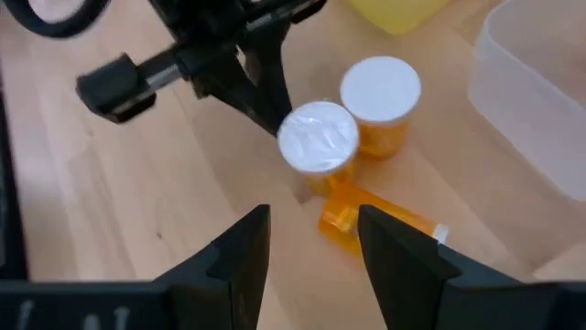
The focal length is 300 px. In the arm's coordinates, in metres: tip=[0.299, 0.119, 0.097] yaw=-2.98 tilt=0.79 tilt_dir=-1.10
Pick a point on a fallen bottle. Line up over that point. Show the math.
Fallen bottle: at (343, 214)
Going straight down, the gripper lands at: (350, 243)
Gap right in the picture ≈ -0.002 m
Gap up in the picture ≈ 0.019 m
Picture right, in the arm's axes = (cos(yaw), sin(yaw)) = (cos(-2.98), sin(-2.98)) = (-0.987, -0.161)
Picture up, in the arm's axes = (-sin(yaw), cos(yaw)) = (0.161, -0.987)
Move = gap right × picture right + gap up × picture up = -0.002 × (-0.987, -0.161) + 0.019 × (0.161, -0.987) = (0.005, -0.018) m
Target = tip + move = (0.299, 0.119) + (0.005, -0.018) = (0.304, 0.101) m
Distance to move = √(0.005² + (-0.018)²) = 0.019 m
Lined up before moving (within 0.02 m)? 0.019 < 0.02, so yes
